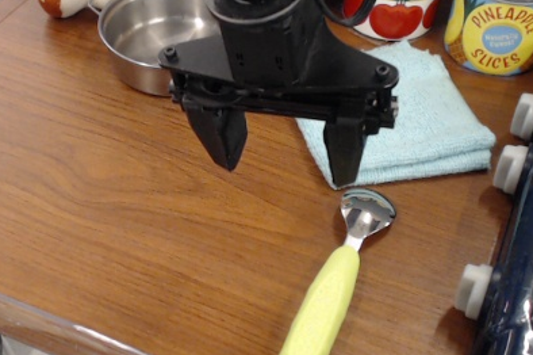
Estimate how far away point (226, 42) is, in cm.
31.9
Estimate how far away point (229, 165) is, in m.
0.391
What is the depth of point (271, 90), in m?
0.331
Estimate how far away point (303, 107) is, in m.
0.349
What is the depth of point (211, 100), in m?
0.358
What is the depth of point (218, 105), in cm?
36.0
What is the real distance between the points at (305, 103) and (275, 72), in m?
0.028
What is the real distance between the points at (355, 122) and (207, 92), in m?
0.066
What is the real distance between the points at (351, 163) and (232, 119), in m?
0.060
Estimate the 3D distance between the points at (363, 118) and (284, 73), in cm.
3.8
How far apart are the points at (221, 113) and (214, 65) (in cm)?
2.3
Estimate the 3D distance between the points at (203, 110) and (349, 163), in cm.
6.7
